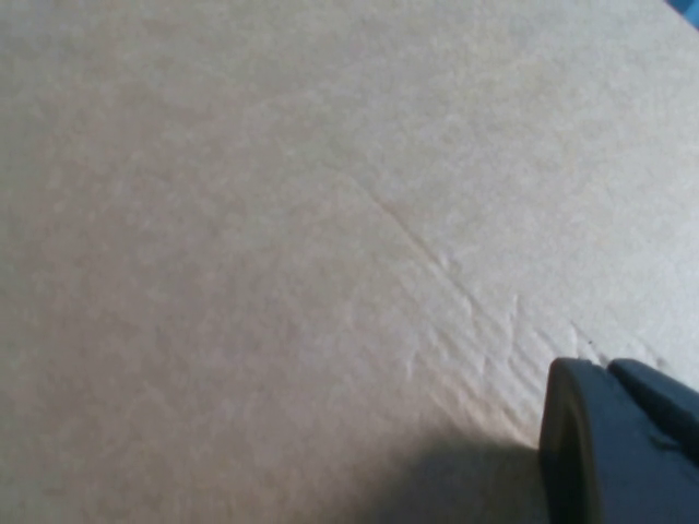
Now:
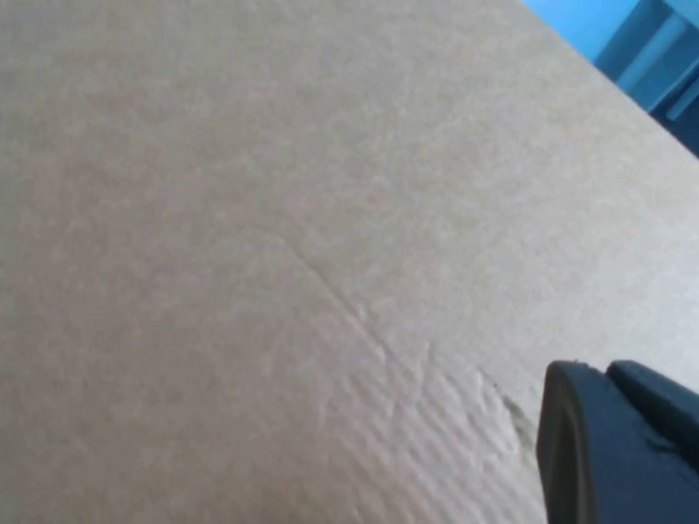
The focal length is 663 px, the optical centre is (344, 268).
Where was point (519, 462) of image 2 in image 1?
hidden
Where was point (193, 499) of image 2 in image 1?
[279, 456]
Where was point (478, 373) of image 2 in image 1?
[572, 329]
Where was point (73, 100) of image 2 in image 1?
[127, 25]
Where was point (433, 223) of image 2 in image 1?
[513, 166]
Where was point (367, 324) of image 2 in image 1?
[451, 273]
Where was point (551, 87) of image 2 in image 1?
[626, 27]
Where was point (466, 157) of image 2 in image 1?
[544, 98]
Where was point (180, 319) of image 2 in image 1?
[254, 262]
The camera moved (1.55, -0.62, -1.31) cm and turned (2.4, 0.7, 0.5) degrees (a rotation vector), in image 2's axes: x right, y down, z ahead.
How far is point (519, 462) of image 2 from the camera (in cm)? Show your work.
In image 1: hidden, so can't triangulate
Depth by eye: about 14.6 cm
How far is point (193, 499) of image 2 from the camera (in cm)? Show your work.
In image 1: (279, 456)
Lens distortion: small
With the camera's turn undone = (279, 456) rotated by (-2.4, -0.7, -0.5) degrees = (272, 487)
Shift in x = 272 - 193 = 79 px
Pixels from centre = 272 - 344 = -72 px
Depth = (focal length * move right - pixels from centre * move ahead) / shift = (663 * 1.55 - (-72) * (-1.31)) / 79 = (1027.65 - 94.32) / 79 = 933.33 / 79 = 11.8 cm
